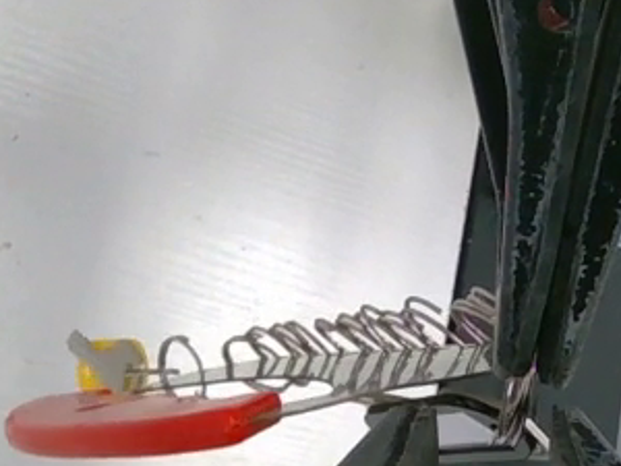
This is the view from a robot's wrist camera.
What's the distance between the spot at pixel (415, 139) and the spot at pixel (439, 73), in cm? Around 4.3 cm
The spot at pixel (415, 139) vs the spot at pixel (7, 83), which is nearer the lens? The spot at pixel (7, 83)
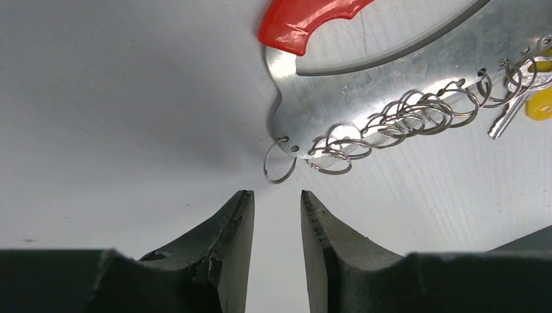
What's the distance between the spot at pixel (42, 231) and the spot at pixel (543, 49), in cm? Around 27.8 cm
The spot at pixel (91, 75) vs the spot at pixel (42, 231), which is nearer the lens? The spot at pixel (91, 75)
